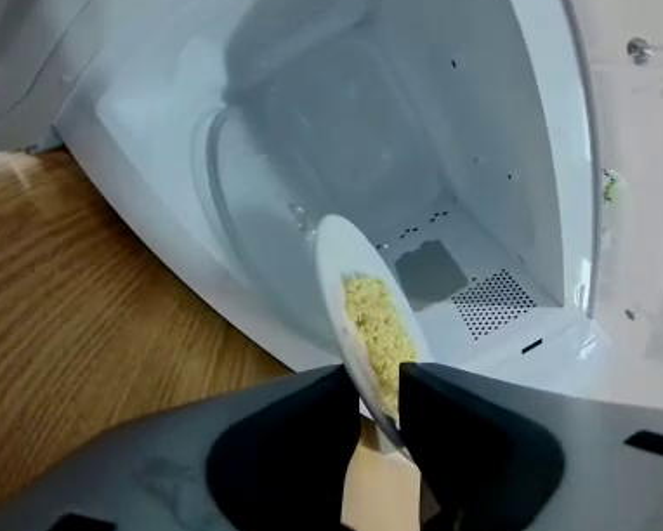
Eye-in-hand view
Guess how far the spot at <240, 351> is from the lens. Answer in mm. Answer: 180 millimeters
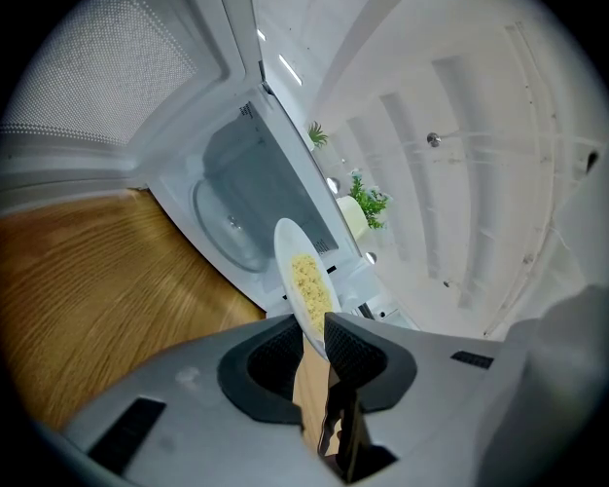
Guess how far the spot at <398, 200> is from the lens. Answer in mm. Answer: 3679 millimeters
